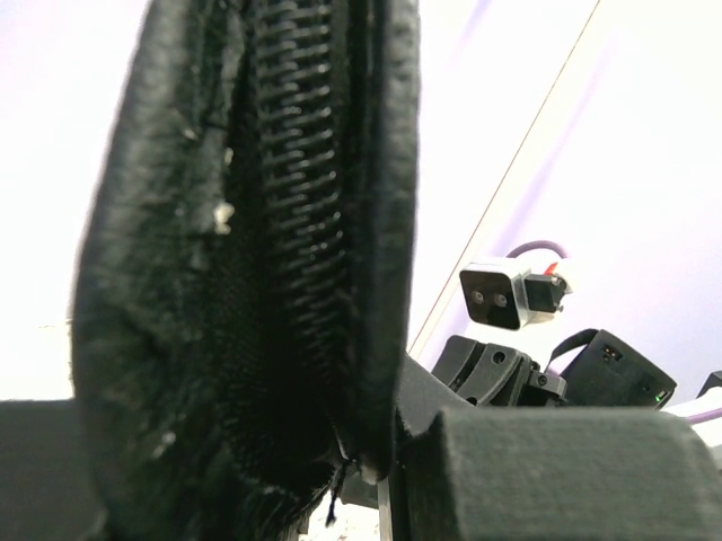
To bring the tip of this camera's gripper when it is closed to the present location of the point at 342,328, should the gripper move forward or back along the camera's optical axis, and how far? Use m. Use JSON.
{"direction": "back", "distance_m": 0.082}

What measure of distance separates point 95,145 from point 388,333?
71.4cm

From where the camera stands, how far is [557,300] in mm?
268

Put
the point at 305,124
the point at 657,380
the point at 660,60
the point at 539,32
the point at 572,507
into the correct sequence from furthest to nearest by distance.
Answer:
the point at 539,32 → the point at 660,60 → the point at 657,380 → the point at 305,124 → the point at 572,507

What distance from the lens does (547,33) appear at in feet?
2.232

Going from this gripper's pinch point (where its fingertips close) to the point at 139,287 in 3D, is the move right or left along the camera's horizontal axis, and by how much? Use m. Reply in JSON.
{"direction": "left", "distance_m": 0.019}

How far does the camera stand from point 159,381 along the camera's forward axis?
0.167ft

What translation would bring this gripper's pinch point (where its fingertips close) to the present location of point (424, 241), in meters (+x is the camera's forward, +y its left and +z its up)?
(0.667, -0.118, 0.082)

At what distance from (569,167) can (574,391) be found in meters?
0.505

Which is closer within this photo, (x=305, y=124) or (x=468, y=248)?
(x=305, y=124)

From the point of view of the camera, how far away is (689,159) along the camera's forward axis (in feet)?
2.039

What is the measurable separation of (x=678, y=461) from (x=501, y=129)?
2.529 ft

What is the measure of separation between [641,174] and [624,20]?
8.74 inches

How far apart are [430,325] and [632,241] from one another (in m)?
0.358

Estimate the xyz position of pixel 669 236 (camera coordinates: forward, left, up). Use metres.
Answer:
(0.645, -0.451, 0.059)

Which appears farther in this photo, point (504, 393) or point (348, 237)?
point (504, 393)

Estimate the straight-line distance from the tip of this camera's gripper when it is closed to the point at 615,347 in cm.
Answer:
22.0

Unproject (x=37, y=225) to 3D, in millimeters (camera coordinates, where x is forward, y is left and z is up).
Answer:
(622, 465, 71)

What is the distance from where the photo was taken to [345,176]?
2.47 inches

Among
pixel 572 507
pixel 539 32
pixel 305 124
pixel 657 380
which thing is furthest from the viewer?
pixel 539 32

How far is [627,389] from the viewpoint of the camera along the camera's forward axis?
279 mm

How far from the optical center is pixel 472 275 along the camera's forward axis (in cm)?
28.2

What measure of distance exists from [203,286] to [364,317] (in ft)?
0.073

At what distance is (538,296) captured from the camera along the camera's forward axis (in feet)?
0.886

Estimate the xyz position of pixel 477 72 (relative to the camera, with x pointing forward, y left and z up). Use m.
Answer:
(0.738, -0.191, 0.342)

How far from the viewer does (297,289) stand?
6.5cm

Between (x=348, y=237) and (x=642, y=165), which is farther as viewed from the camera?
(x=642, y=165)
